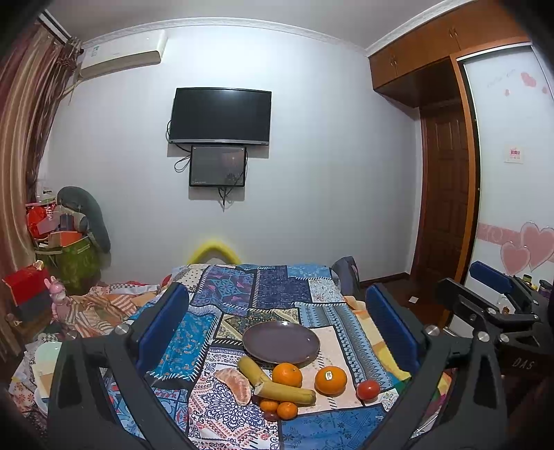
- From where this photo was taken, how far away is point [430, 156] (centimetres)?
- About 177.2 centimetres
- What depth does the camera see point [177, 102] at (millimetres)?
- About 1234 millimetres
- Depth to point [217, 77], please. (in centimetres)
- About 133.3 centimetres
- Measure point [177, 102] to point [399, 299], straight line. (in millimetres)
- About 2533 millimetres
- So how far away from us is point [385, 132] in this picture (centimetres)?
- About 178.9 centimetres
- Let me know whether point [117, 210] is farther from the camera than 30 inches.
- Yes
